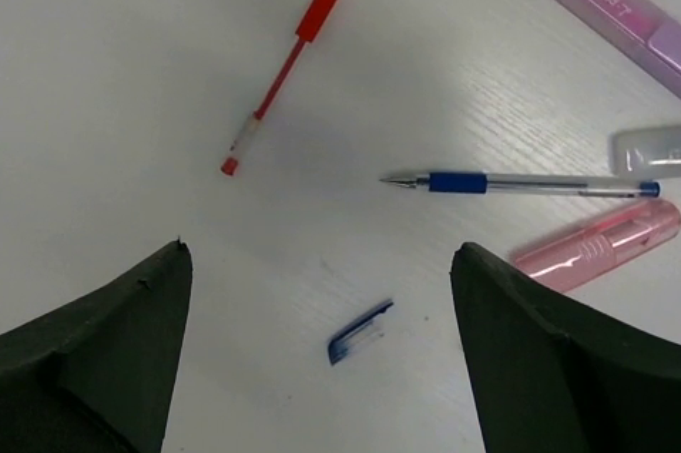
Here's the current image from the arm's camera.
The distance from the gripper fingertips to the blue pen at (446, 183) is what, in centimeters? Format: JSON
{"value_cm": 15.5}
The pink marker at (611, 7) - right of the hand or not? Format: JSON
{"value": true}
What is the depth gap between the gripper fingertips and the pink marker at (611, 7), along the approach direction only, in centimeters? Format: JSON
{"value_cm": 14.6}
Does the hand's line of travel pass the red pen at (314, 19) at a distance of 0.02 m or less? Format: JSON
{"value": false}
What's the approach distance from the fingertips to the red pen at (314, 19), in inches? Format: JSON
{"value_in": 6.5}
